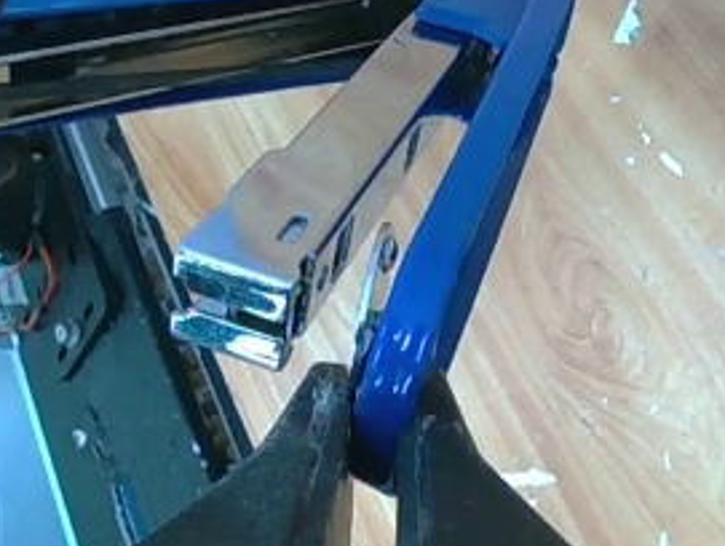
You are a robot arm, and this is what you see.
**Question:** What depth does the camera see the point at <175, 405> at?
[A] 253 mm
[B] 1559 mm
[C] 850 mm
[D] 464 mm
**Answer:** [D] 464 mm

**Question:** Estimate the extra distance from the camera to the point at <482, 218> compared with the point at <333, 509>.
[A] 48 mm
[B] 76 mm
[C] 118 mm
[D] 31 mm
**Answer:** [A] 48 mm

**Question:** Could you estimate how far the point at <704, 523> is from the camera?
[A] 382 mm
[B] 551 mm
[C] 265 mm
[D] 794 mm
**Answer:** [C] 265 mm

